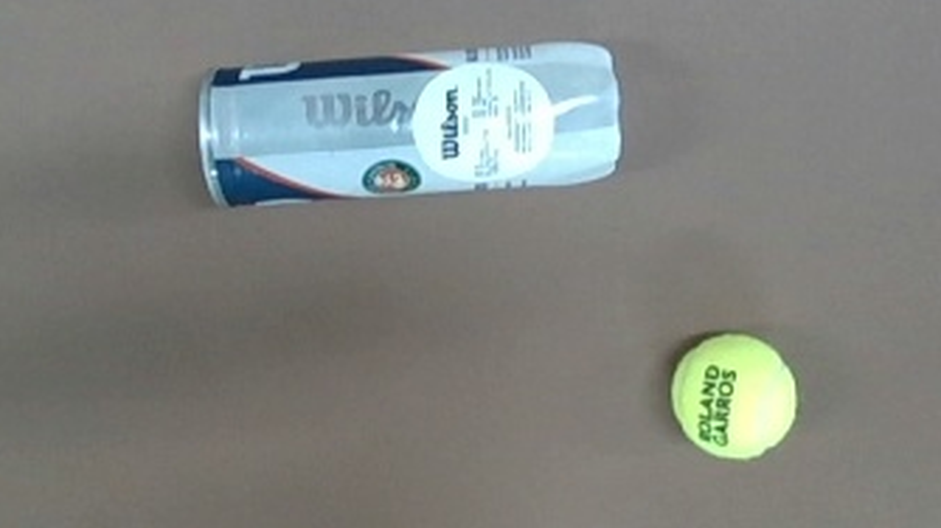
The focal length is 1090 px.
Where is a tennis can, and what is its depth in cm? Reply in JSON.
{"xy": [408, 124], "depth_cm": 54.6}
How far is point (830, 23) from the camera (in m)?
0.604
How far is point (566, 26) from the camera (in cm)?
60.6
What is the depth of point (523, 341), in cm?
64.4
